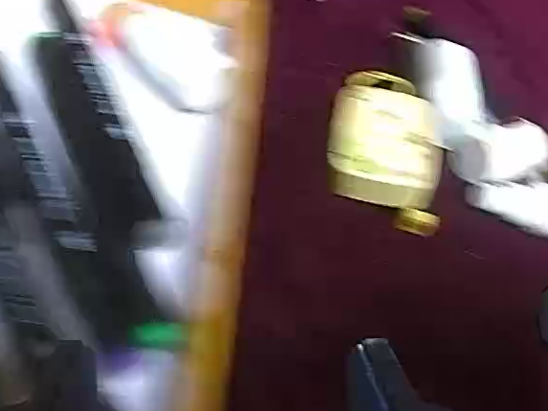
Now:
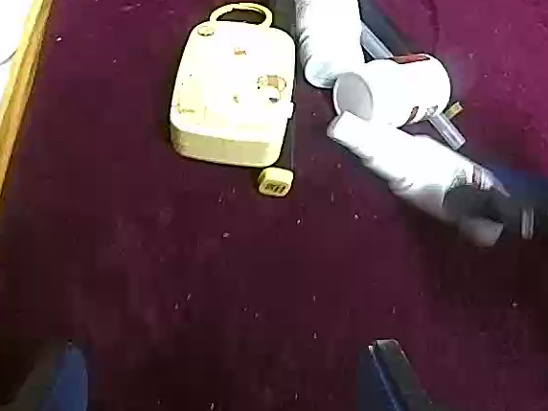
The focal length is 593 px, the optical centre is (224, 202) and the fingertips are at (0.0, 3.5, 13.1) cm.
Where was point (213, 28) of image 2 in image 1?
[360, 92]
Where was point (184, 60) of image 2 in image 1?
[335, 118]
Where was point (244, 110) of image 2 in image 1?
[400, 161]
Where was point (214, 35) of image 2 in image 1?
[363, 98]
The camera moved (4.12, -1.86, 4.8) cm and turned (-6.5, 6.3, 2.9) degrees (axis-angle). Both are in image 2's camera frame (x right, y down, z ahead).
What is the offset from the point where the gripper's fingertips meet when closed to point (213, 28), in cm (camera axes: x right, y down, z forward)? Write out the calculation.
Match in image 1: (360, 92)
Lens distortion: too large to triangulate
Estimated depth ≈ 24.6 cm
Right of the camera ≈ -0.5 cm
Down from the camera ≈ -7.5 cm
Offset = (right, down, depth) − fingertips = (-0.5, -7.5, 24.6) − (0.0, 3.5, 13.1) = (-0.5, -11.0, 11.5) cm
If I closed now, would that point be between the fingertips? no
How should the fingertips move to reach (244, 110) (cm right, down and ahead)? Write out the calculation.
Match in image 1: (400, 161)
Lens distortion: too large to triangulate
Estimated depth ≈ 22.6 cm
Right of the camera = (x − centre x) × depth / focal length = (244 − 224) × 22.6 / 593 = 0.8 cm
Down from the camera = (y − centre y) × depth / focal length = (110 − 202) × 22.6 / 593 = -3.5 cm
Offset = (right, down, depth) − fingertips = (0.8, -3.5, 22.6) − (0.0, 3.5, 13.1) = (0.8, -7.0, 9.5) cm
If I closed now, would that point be between the fingertips? no
